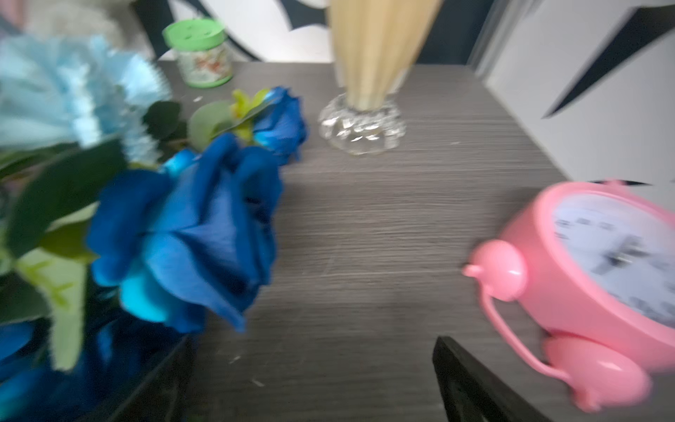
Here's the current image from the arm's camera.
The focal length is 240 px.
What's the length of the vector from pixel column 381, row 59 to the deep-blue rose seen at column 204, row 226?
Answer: about 175 mm
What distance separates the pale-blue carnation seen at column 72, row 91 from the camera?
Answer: about 102 mm
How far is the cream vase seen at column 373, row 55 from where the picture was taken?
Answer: about 178 mm
